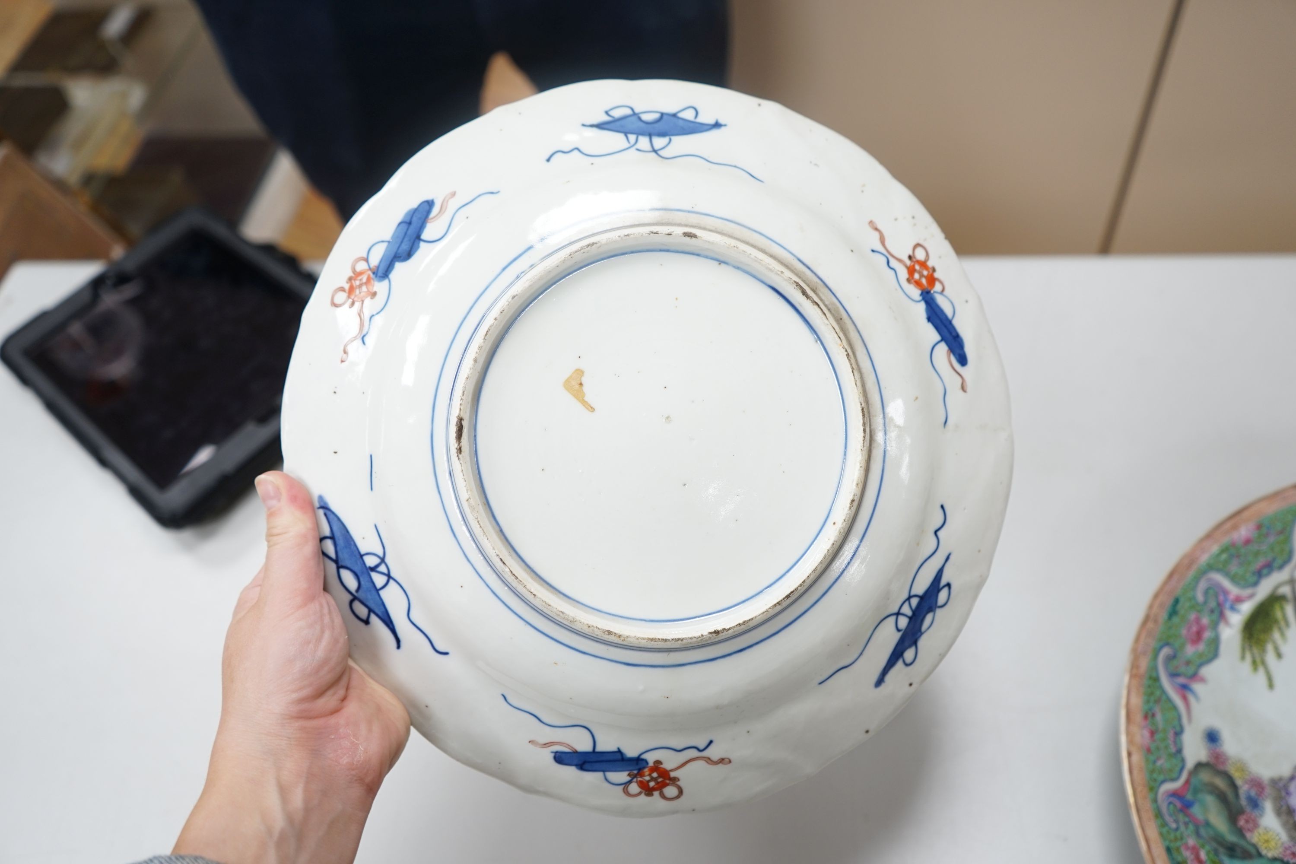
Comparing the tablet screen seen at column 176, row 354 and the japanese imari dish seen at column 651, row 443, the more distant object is the tablet screen.
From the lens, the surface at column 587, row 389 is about 0.438 m away.
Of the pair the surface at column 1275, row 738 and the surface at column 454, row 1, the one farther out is the surface at column 454, row 1.
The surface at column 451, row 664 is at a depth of 0.458 m.
